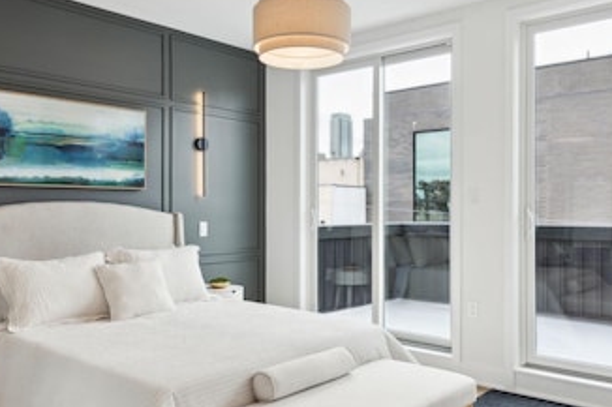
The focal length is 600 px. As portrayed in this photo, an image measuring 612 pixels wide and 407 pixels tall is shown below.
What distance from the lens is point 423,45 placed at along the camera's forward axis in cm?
474

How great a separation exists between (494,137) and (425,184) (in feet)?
2.53

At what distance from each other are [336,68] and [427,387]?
331 centimetres

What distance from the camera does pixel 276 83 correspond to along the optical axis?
552 cm

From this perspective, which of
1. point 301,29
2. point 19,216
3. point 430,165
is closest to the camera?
point 301,29

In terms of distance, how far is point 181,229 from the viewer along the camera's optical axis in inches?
186

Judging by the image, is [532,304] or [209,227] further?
[209,227]

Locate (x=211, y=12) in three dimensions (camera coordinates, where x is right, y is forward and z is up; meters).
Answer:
(-0.71, 4.45, 1.43)

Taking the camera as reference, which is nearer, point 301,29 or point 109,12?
point 301,29

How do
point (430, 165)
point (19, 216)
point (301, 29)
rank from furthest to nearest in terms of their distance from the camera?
point (430, 165), point (19, 216), point (301, 29)

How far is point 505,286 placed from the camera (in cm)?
410

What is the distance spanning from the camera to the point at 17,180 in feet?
12.8

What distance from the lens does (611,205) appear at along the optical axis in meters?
3.84

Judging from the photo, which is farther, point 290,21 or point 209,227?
point 209,227

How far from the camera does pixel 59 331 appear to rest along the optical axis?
311 cm

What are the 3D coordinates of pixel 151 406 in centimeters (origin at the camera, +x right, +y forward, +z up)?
(-56, 220, -74)

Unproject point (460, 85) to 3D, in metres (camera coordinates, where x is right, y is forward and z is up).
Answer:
(1.12, 4.32, 0.85)

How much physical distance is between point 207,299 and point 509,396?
2.13 m

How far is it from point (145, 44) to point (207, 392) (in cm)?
317

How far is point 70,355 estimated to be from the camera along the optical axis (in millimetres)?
2677

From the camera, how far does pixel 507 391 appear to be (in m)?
4.10

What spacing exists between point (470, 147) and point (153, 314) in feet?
7.96

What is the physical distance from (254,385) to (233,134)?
321cm
